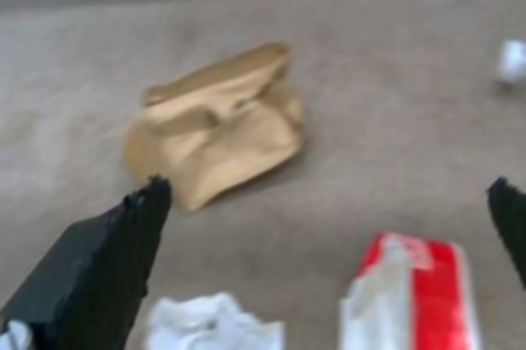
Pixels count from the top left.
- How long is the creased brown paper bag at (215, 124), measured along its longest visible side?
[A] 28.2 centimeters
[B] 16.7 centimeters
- [B]
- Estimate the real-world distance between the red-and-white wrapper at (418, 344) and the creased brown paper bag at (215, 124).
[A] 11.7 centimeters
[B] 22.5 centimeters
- [B]
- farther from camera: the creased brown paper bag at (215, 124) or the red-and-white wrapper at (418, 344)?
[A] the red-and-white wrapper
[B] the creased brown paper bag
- [B]
